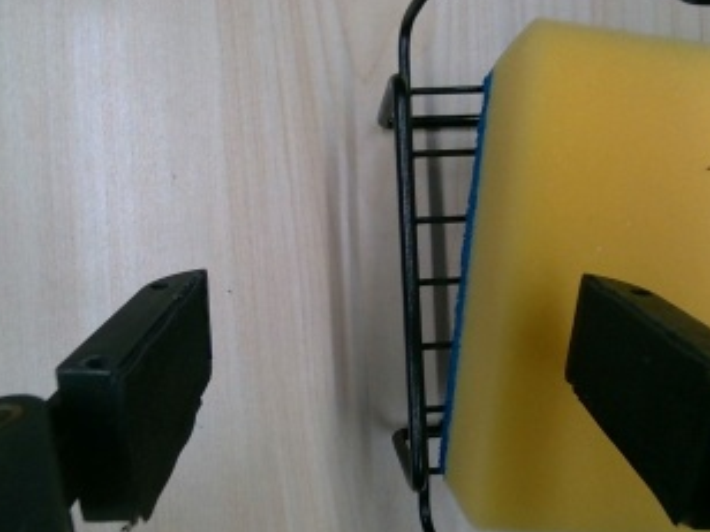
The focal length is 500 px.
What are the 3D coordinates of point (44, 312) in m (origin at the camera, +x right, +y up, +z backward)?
(-0.103, -0.015, -0.163)

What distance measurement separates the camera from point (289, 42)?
0.551ft

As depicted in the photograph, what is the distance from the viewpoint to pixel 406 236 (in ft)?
0.420

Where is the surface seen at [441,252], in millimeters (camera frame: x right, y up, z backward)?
(30, 5, -174)

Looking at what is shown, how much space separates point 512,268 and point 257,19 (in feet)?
0.399

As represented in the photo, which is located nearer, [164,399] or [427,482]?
[164,399]

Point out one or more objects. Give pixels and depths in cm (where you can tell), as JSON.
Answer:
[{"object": "sponge", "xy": [635, 217], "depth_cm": 11.0}, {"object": "rack wire", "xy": [411, 217]}]

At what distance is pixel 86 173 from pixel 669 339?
0.167m

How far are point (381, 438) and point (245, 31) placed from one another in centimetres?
14.6

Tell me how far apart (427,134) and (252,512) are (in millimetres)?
142

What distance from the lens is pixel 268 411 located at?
17.0 centimetres

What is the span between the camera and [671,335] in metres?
0.072

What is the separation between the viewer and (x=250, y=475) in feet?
0.557

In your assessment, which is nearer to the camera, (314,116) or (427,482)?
(427,482)

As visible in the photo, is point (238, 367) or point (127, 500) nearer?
point (127, 500)

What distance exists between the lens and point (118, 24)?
16.3 cm

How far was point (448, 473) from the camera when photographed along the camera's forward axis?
128mm

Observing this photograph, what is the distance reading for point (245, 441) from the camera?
16.9cm
